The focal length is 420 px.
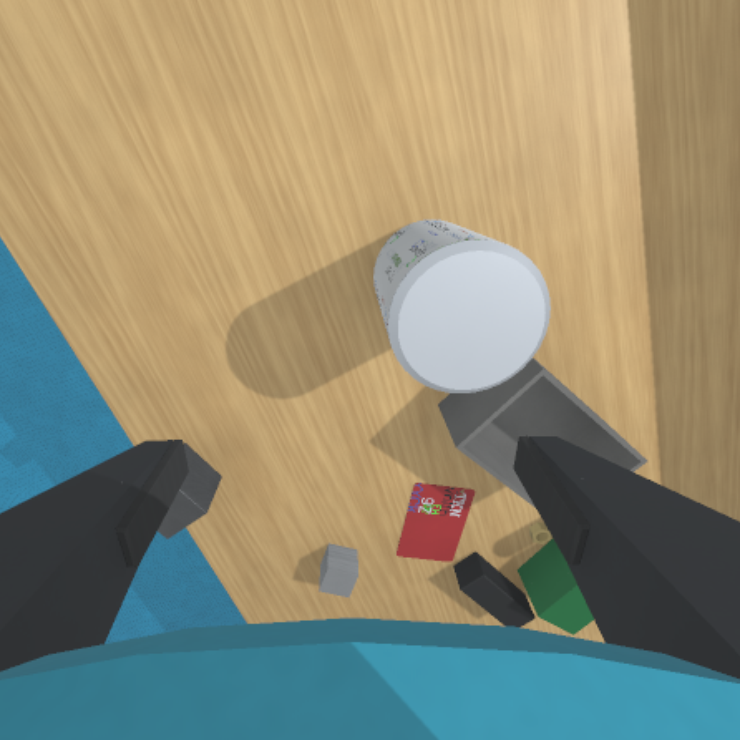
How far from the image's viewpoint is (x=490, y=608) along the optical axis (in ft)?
1.30

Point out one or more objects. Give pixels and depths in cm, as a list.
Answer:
- bin (528, 418): 34.2 cm
- card (435, 521): 38.5 cm
- can (460, 306): 18.7 cm
- nut (538, 536): 39.5 cm
- block (339, 571): 36.7 cm
- cube (191, 495): 31.0 cm

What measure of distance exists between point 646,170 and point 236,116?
0.26 metres

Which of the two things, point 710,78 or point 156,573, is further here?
point 156,573

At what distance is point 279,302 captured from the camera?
0.959 feet

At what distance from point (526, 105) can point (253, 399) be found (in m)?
0.27

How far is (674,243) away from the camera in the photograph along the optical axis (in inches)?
11.53

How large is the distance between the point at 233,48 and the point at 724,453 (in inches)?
18.56

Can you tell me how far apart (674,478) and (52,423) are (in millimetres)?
1262

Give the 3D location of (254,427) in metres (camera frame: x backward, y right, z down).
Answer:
(-0.334, -0.095, 0.046)

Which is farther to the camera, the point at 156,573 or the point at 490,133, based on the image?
the point at 156,573

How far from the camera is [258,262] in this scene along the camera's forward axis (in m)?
0.28

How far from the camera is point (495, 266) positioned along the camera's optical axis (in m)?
0.18

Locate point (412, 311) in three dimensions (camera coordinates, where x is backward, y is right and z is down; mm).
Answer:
(-186, 18, -27)

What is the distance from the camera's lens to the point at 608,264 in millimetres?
296

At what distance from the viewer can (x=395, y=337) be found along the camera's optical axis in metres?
0.19

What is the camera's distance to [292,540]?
1.268 feet
